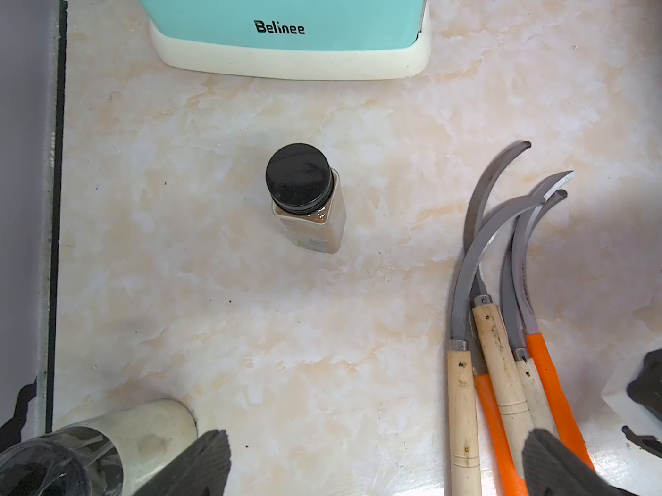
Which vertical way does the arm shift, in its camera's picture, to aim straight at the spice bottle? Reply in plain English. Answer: In this camera frame, the fingers aim at the spice bottle once they move up.
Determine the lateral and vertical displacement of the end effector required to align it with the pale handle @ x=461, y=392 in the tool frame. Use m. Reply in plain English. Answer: The sideways and vertical offset from the gripper's axis to the pale handle @ x=461, y=392 is 0.073 metres to the right and 0.112 metres down.
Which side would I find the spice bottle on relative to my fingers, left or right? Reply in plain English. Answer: Relative to the gripper, the spice bottle is on the left.
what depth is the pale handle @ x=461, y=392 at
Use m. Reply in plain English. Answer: The pale handle @ x=461, y=392 is at a depth of 0.259 metres.
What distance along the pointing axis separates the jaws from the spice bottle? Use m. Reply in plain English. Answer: In the pointing direction, the distance still to close between the jaws and the spice bottle is 0.143 metres.
